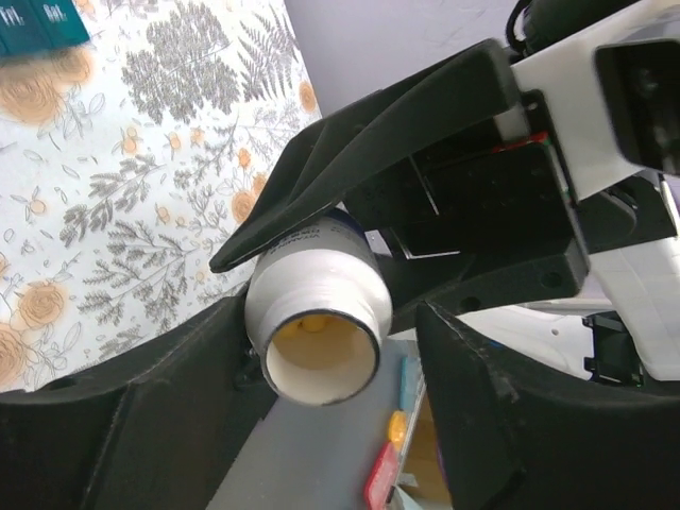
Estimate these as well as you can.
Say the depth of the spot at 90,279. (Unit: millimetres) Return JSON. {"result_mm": 302}
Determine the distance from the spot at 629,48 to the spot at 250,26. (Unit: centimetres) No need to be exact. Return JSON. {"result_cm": 44}
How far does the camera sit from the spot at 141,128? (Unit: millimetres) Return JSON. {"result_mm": 344}
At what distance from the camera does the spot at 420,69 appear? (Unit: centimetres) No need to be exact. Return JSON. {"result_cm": 56}
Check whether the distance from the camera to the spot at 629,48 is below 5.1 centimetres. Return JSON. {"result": false}
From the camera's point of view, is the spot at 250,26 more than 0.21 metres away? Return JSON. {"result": true}
